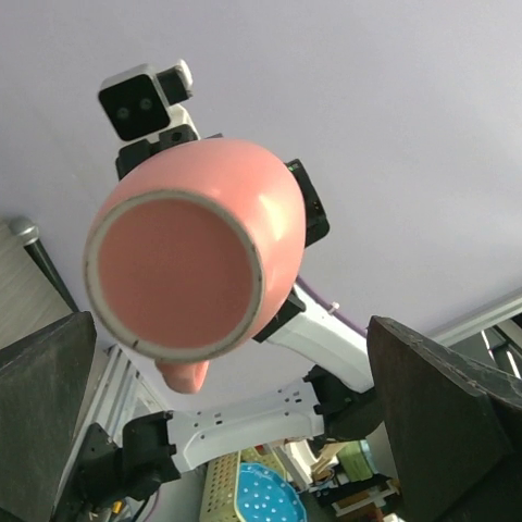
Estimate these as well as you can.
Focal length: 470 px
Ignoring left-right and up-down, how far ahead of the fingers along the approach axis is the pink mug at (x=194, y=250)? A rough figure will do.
The pink mug at (x=194, y=250): 1 cm.
